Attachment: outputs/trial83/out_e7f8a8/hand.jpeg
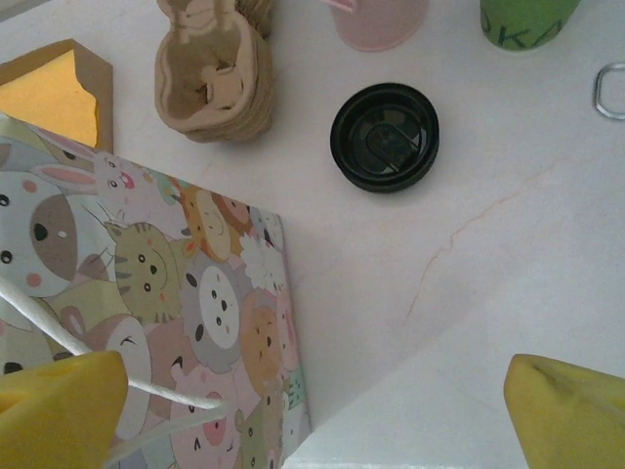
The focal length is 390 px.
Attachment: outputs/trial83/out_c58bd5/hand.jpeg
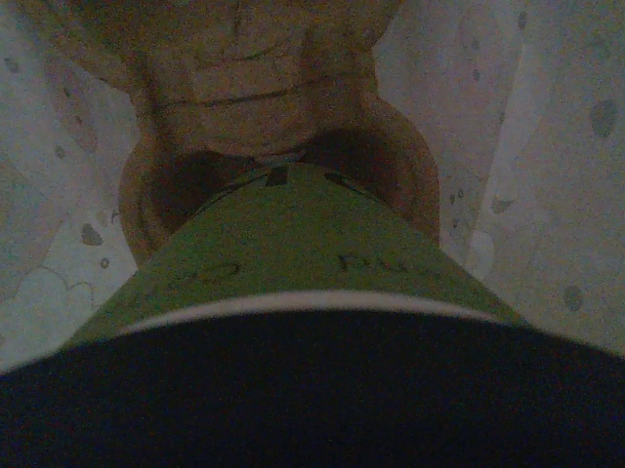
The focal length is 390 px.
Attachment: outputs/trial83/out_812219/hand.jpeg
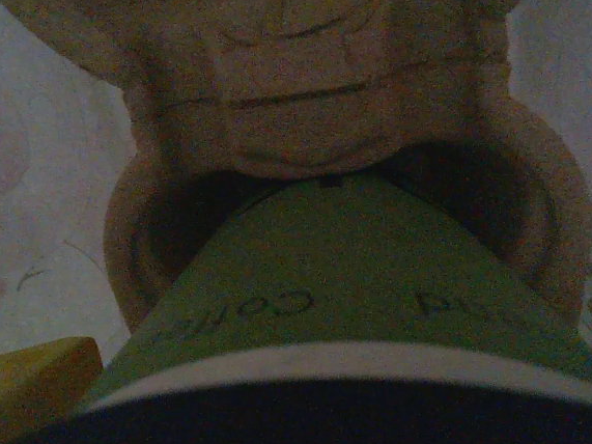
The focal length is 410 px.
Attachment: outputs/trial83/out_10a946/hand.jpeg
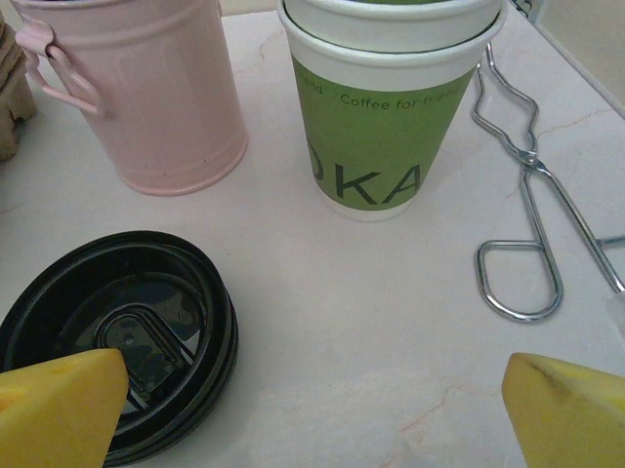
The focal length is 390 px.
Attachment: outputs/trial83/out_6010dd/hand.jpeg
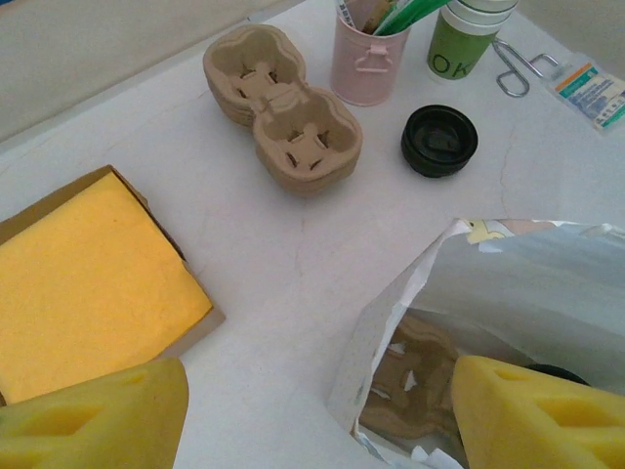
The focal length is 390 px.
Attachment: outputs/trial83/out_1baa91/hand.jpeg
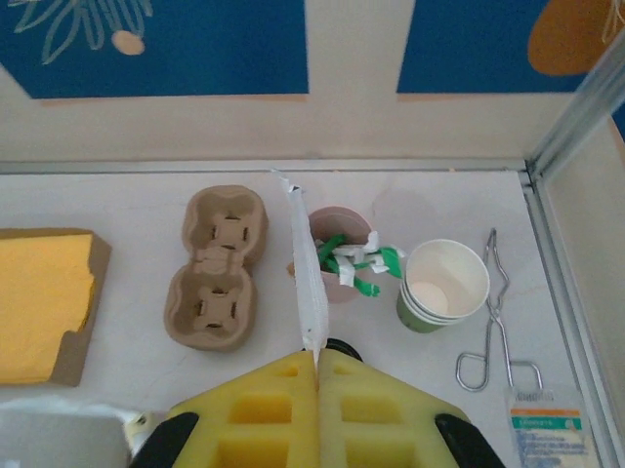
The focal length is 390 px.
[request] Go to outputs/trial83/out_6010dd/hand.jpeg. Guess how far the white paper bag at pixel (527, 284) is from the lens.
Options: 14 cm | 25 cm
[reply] 25 cm
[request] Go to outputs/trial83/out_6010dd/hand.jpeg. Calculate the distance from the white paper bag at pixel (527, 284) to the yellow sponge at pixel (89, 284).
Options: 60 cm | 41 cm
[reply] 41 cm
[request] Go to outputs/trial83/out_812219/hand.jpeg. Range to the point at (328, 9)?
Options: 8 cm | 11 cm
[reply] 8 cm
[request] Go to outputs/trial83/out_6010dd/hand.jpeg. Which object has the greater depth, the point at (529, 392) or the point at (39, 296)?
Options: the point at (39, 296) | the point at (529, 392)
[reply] the point at (39, 296)
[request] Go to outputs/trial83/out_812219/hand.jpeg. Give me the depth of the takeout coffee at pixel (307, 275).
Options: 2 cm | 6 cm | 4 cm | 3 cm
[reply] 6 cm
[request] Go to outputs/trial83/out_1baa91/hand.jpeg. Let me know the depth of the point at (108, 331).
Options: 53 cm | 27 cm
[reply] 53 cm
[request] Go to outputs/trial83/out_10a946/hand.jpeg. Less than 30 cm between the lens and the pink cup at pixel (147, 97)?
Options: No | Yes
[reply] Yes
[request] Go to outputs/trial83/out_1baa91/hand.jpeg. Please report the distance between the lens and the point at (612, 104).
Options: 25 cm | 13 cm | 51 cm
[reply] 51 cm
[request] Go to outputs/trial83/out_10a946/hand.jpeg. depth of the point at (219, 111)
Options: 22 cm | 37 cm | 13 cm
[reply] 22 cm
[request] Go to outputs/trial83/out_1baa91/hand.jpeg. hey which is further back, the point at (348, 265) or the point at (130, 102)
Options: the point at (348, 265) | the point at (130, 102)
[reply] the point at (130, 102)
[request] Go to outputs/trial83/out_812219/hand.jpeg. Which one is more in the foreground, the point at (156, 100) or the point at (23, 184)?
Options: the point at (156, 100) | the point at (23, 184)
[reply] the point at (156, 100)
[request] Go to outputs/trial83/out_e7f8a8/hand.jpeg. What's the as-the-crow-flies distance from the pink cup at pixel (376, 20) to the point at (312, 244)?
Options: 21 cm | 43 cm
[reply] 21 cm
